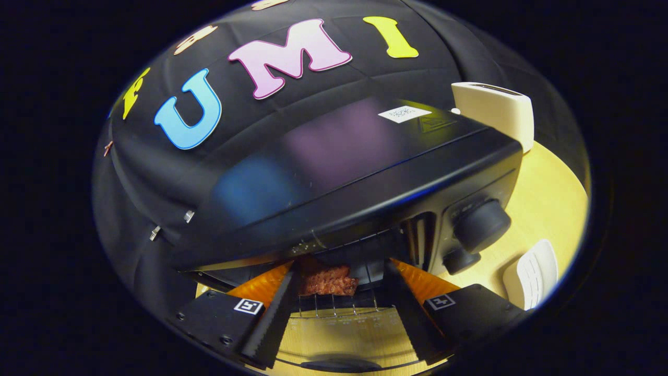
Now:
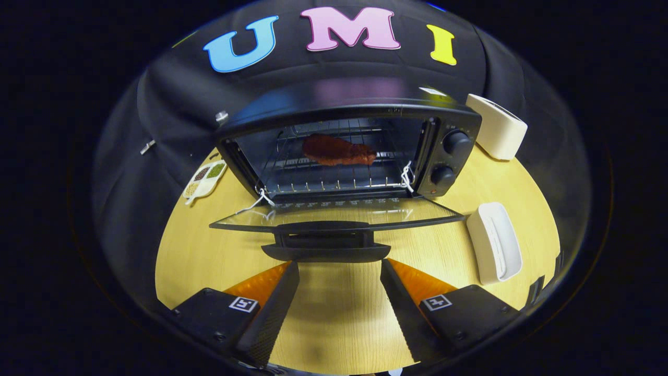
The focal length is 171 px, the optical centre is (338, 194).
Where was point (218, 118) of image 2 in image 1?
[187, 220]
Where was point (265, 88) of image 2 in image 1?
[236, 157]
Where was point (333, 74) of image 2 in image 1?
[297, 119]
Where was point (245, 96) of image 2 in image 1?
[222, 170]
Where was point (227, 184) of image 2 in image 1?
hidden
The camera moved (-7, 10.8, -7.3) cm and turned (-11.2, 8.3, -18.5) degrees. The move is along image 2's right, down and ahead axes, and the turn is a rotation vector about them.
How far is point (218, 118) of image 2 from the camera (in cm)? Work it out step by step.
Same point in image 1: (187, 220)
Lens distortion: too large to triangulate
Depth ~ 27.1 cm
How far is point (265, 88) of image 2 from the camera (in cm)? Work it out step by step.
Same point in image 1: (236, 157)
Lens distortion: too large to triangulate
Depth ~ 50.5 cm
